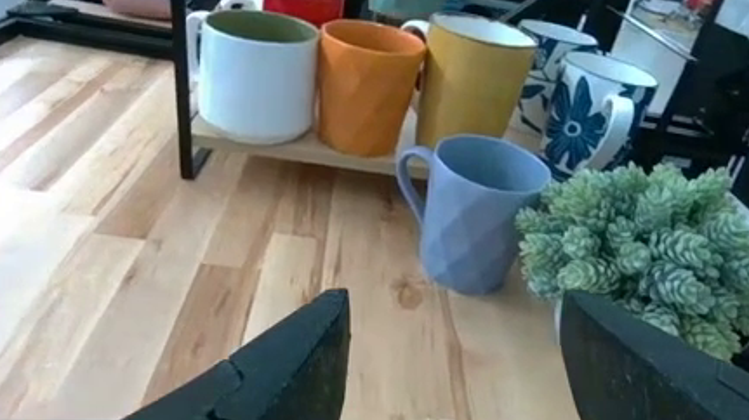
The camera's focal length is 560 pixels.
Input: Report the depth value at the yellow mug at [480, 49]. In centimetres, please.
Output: ~44.4 centimetres
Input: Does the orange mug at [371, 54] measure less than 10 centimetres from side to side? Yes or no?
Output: yes
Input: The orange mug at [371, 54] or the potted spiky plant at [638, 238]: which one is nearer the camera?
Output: the potted spiky plant
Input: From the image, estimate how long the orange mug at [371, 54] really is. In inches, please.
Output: ~4.8 inches
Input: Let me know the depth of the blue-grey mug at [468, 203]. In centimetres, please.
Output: ~39.3 centimetres
